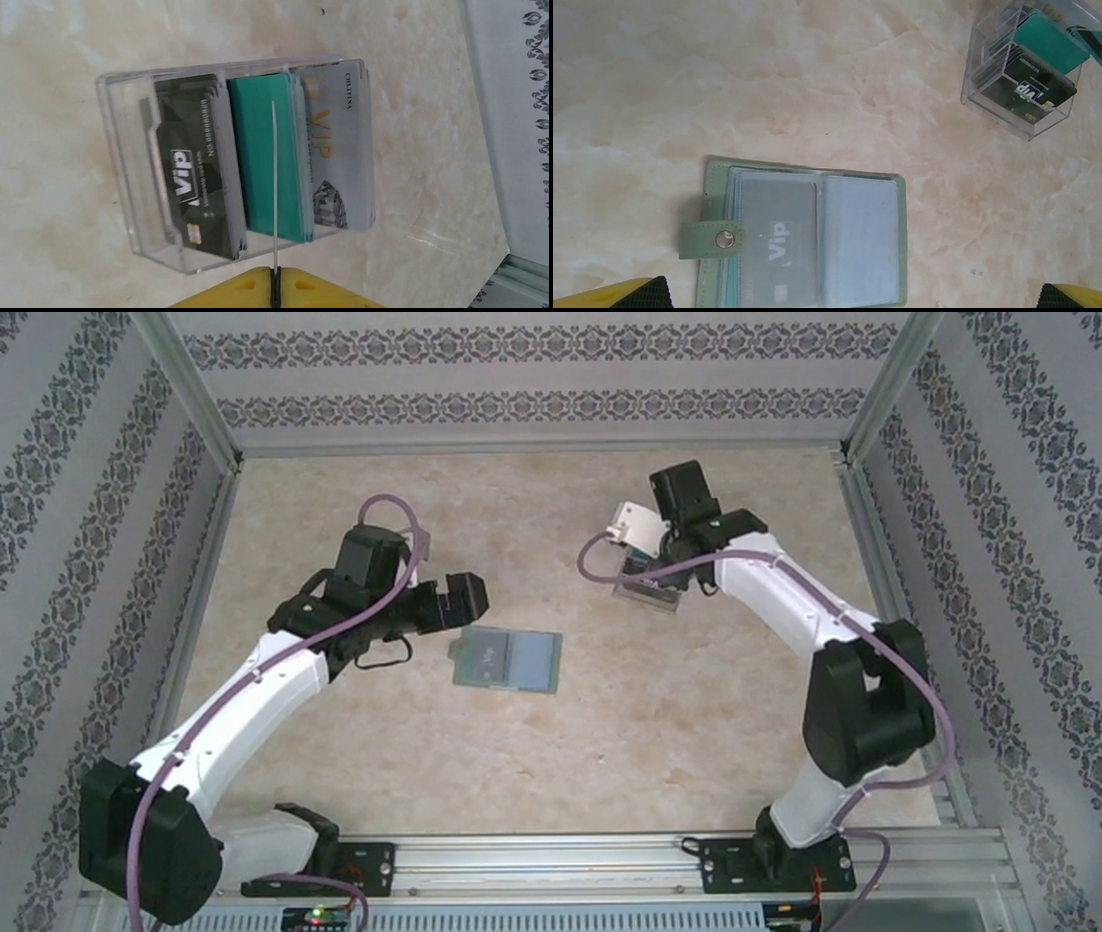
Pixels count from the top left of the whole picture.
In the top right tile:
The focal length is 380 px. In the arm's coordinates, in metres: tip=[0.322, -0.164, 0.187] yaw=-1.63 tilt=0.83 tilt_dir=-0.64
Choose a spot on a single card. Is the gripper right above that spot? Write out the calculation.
Single card: pixel (776, 251)
Spot straight below the gripper: (716, 265)
Gap right in the picture ≈ 0.039 m
Gap up in the picture ≈ 0.009 m
Picture right, in the arm's axes = (cos(yaw), sin(yaw)) = (cos(-1.63), sin(-1.63)) = (-0.059, -0.998)
Picture up, in the arm's axes = (-sin(yaw), cos(yaw)) = (0.998, -0.059)
Move = gap right · picture right + gap up · picture up = 0.039 · (-0.059, -0.998) + 0.009 · (0.998, -0.059) = (0.007, -0.039) m
Target = tip + move = (0.322, -0.164) + (0.007, -0.039) = (0.329, -0.203) m
Distance to move = √(0.007² + (-0.039)²) = 0.040 m
Lined up (within 0.02 m)? 0.040 ≥ 0.02, so no
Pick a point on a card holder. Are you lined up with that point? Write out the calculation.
Card holder: pixel (803, 241)
Spot straight below the gripper: (716, 265)
Gap right in the picture ≈ 0.056 m
Gap up in the picture ≈ 0.015 m
Picture right, in the arm's axes = (cos(yaw), sin(yaw)) = (cos(-1.63), sin(-1.63)) = (-0.059, -0.998)
Picture up, in the arm's axes = (-sin(yaw), cos(yaw)) = (0.998, -0.059)
Move = gap right · picture right + gap up · picture up = 0.056 · (-0.059, -0.998) + 0.015 · (0.998, -0.059) = (0.012, -0.057) m
Target = tip + move = (0.322, -0.164) + (0.012, -0.057) = (0.334, -0.221) m
Distance to move = √(0.012² + (-0.057)²) = 0.058 m
Lined up (within 0.02 m)? 0.058 ≥ 0.02, so no
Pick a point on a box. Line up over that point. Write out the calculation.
Box: pixel (977, 84)
Spot straight below the gripper: (716, 265)
Gap right in the picture ≈ 0.229 m
Gap up in the picture ≈ 0.167 m
Picture right, in the arm's axes = (cos(yaw), sin(yaw)) = (cos(-1.63), sin(-1.63)) = (-0.059, -0.998)
Picture up, in the arm's axes = (-sin(yaw), cos(yaw)) = (0.998, -0.059)
Move = gap right · picture right + gap up · picture up = 0.229 · (-0.059, -0.998) + 0.167 · (0.998, -0.059) = (0.153, -0.238) m
Target = tip + move = (0.322, -0.164) + (0.153, -0.238) = (0.475, -0.402) m
Distance to move = √(0.153² + (-0.238)²) = 0.283 m
Lined up already (within 0.02 m)? 0.283 ≥ 0.02, so no
